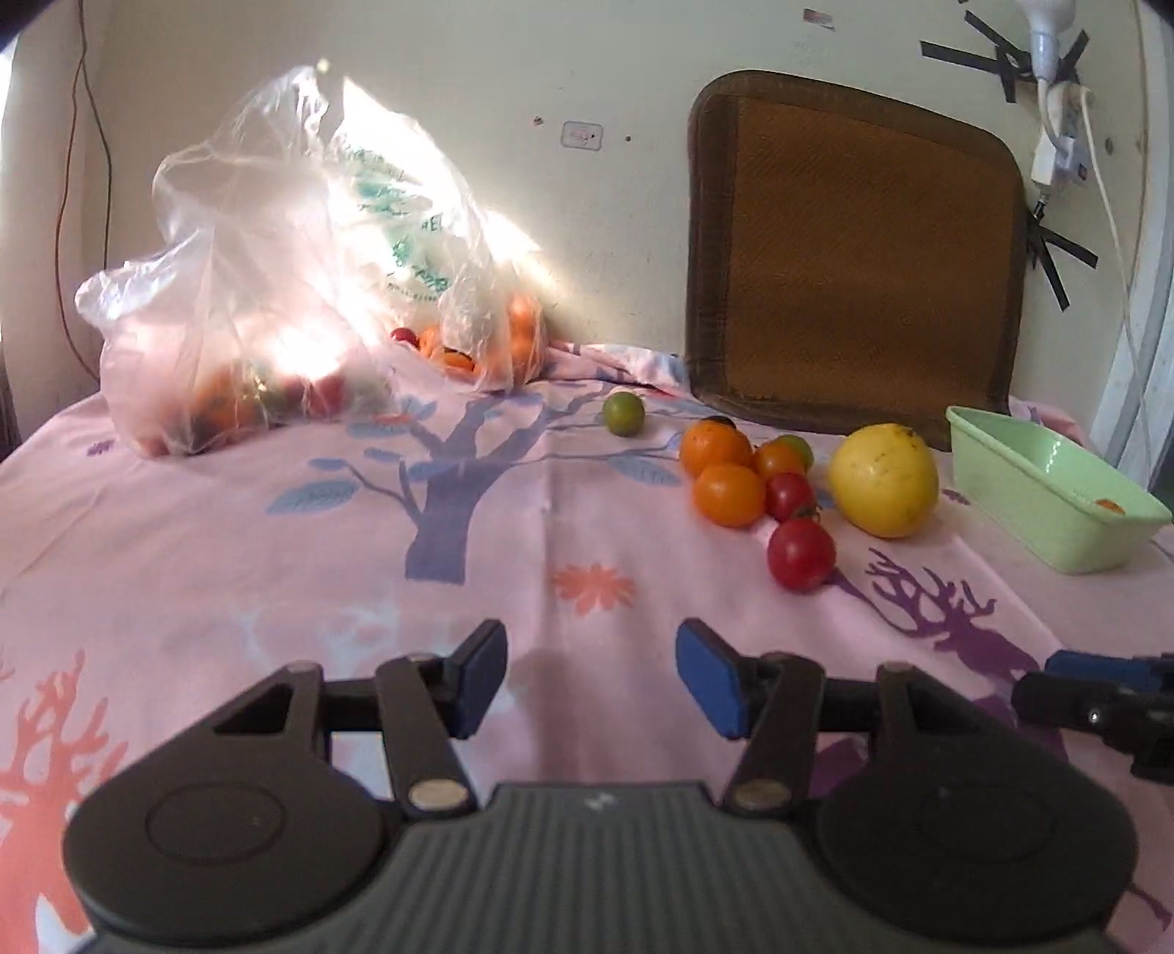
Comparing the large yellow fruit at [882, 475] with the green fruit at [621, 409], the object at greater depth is the green fruit.
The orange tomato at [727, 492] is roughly 3.5 centimeters across.
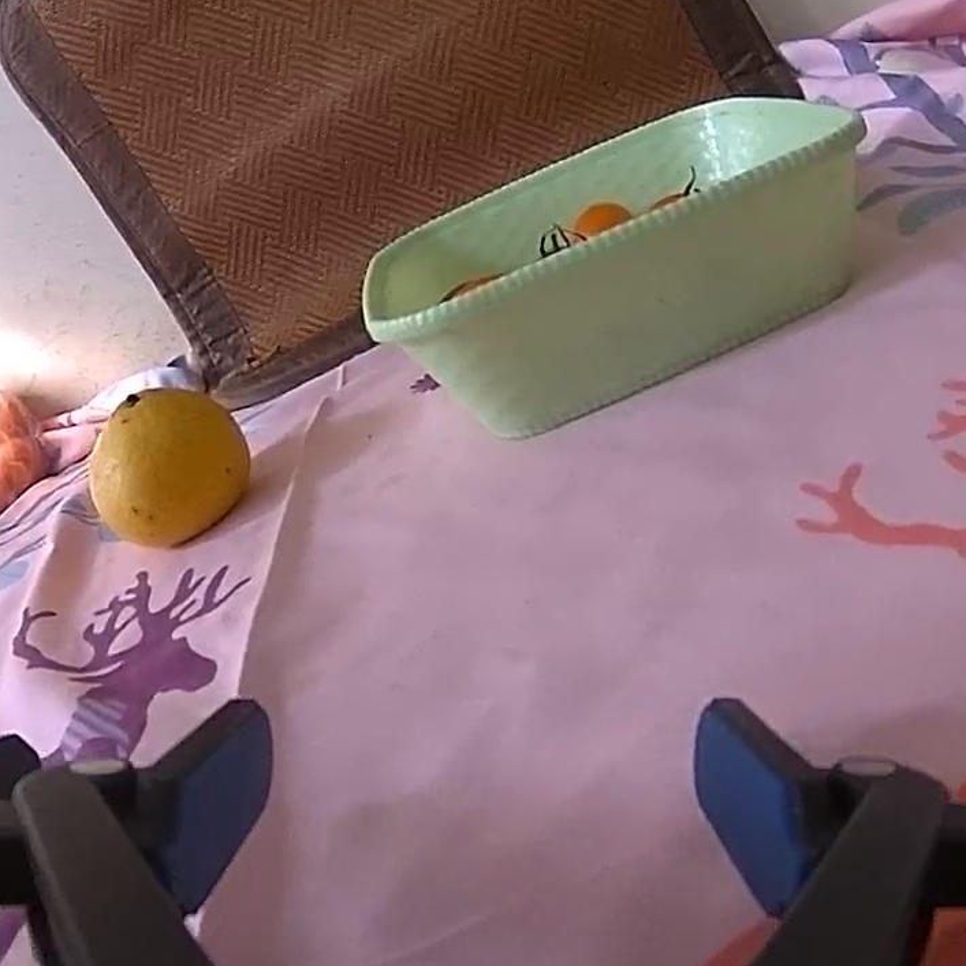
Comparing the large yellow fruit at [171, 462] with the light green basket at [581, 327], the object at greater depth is the large yellow fruit.
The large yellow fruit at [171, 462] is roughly 6.2 centimeters across.
